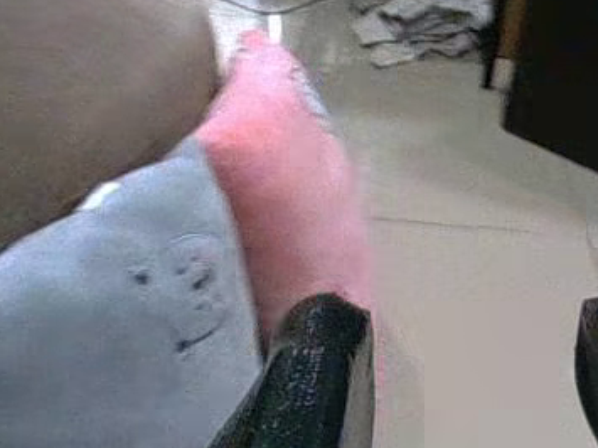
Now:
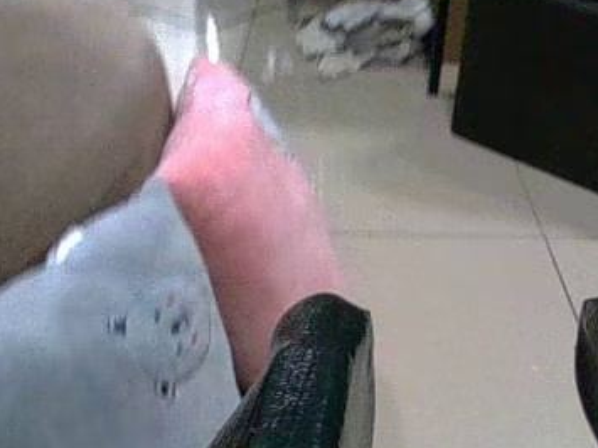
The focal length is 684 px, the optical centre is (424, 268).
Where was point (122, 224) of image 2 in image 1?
[153, 179]
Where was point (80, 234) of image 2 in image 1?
[112, 188]
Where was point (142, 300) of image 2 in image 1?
[168, 255]
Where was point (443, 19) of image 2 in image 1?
[501, 13]
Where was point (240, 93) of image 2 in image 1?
[284, 64]
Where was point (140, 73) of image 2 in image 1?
[188, 37]
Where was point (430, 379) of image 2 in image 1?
[459, 369]
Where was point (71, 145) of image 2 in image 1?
[114, 103]
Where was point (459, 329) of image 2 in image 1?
[493, 321]
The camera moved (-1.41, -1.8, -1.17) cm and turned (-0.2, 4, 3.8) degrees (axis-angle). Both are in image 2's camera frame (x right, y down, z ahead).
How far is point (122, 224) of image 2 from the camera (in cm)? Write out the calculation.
Same point in image 1: (153, 179)
Lens distortion: small
With the camera's turn undone = (153, 179) rotated by (0.2, -4, -3.8) degrees = (90, 194)
Shift in x = 90 − 122 = -32 px
Pixels from centre = 90 − 424 = -334 px
Depth = (focal length × move right − pixels from centre × move ahead) ÷ shift = (684 × (-1.41) − (-334) × (-1.17)) ÷ (-32) = (-964.44 − 390.78) ÷ (-32) = -1355.22 ÷ (-32) = 42.4 cm
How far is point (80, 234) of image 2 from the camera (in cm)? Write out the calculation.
Same point in image 1: (112, 188)
Lens distortion: small
With the camera's turn undone = (112, 188) rotated by (0.2, -4, -3.8) degrees = (47, 206)
Shift in x = 47 − 80 = -33 px
Pixels from centre = 47 − 424 = -377 px
Depth = (focal length × move right − pixels from centre × move ahead) ÷ shift = (684 × (-1.41) − (-377) × (-1.17)) ÷ (-33) = (-964.44 − 441.09) ÷ (-33) = -1405.53 ÷ (-33) = 42.6 cm
